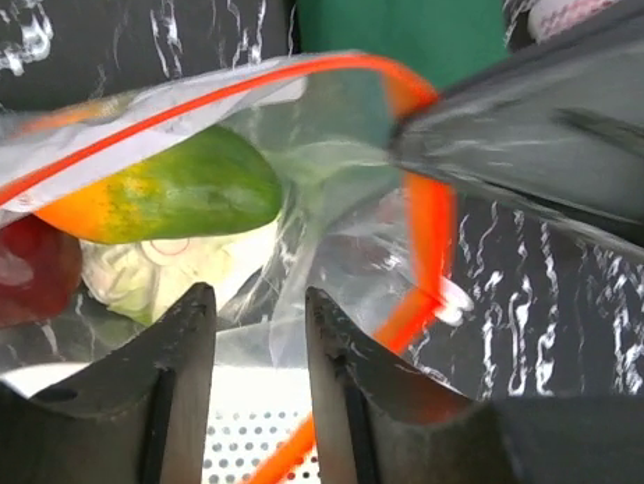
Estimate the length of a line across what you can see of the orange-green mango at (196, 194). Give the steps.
Real size ~ 8.4 cm
Edges: (97, 243), (266, 161)
Apparent size = sqrt((266 - 97)**2 + (243 - 161)**2) = 188 px
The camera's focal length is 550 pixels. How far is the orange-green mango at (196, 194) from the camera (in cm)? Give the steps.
Distance = focal length * real size / apparent size = 550 * 8.4 / 188 = 24.6 cm
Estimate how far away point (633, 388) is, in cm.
57.7
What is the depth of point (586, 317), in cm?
55.4
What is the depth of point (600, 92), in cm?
11.3
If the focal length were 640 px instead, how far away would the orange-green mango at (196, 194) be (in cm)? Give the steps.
Distance = focal length * real size / apparent size = 640 * 8.4 / 188 = 28.6 cm
